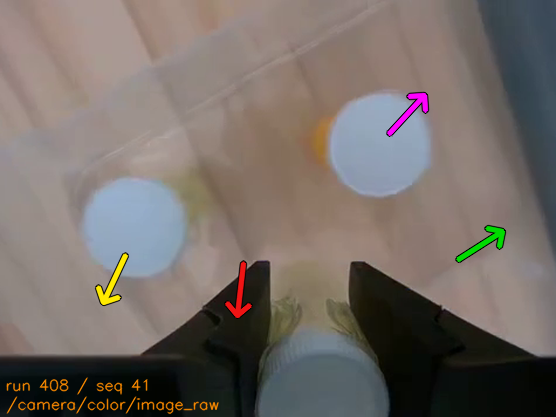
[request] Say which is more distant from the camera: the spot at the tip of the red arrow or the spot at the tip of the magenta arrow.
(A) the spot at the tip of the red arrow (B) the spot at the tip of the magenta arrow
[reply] B
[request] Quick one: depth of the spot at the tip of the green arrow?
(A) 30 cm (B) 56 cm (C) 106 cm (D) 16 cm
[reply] D
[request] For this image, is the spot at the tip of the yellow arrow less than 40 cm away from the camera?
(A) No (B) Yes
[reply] B
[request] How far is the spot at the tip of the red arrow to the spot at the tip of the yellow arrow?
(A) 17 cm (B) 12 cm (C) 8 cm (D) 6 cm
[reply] B
